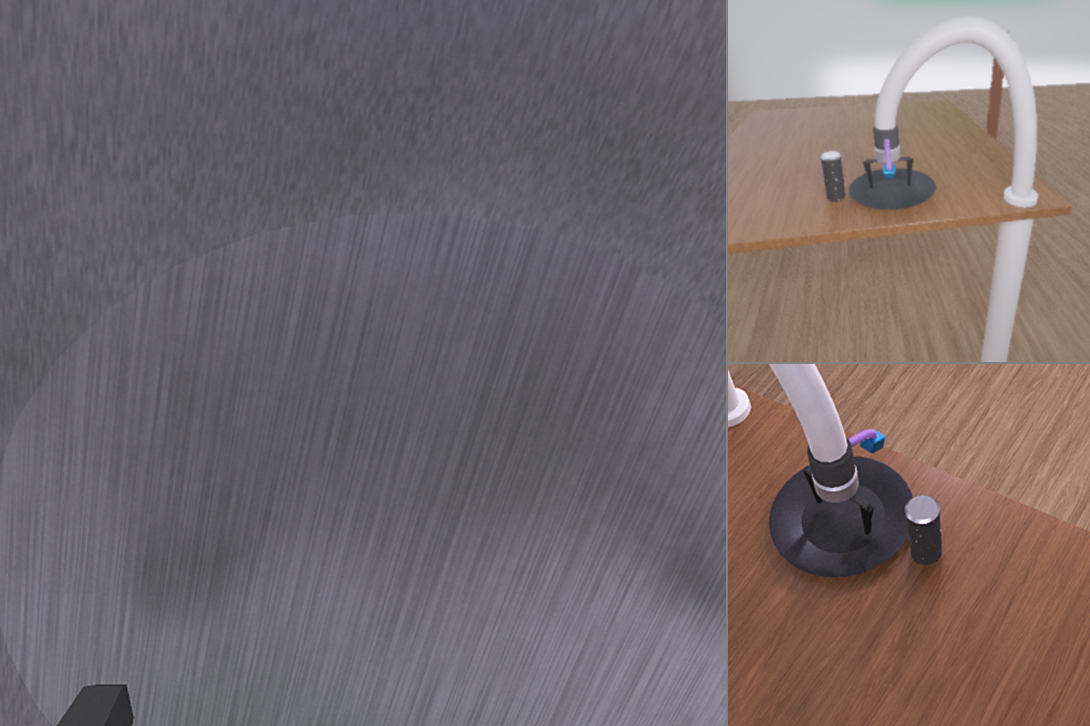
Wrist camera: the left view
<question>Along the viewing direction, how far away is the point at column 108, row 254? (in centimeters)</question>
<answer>That's 10.1 cm.</answer>
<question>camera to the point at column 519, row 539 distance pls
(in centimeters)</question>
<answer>The depth is 11.6 cm.</answer>
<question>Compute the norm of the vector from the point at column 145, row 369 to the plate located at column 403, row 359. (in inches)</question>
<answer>They're about 1.5 in apart.</answer>
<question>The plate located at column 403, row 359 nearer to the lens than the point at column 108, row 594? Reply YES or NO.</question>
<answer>YES.</answer>
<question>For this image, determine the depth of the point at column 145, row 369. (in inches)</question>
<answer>Looks like 4.3 in.</answer>
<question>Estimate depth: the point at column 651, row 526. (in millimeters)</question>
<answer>113 mm, roughly.</answer>
